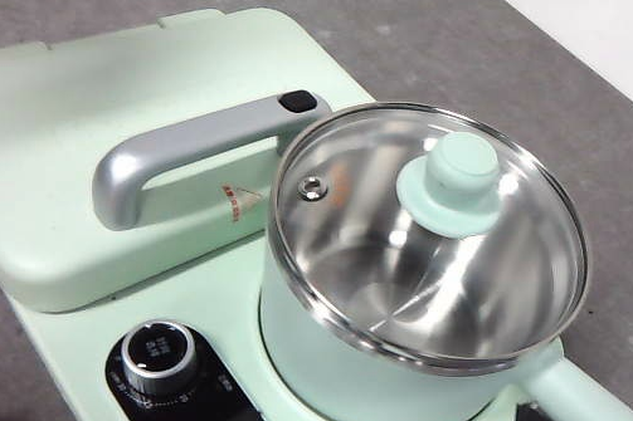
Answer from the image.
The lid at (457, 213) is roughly 0.152 metres across.
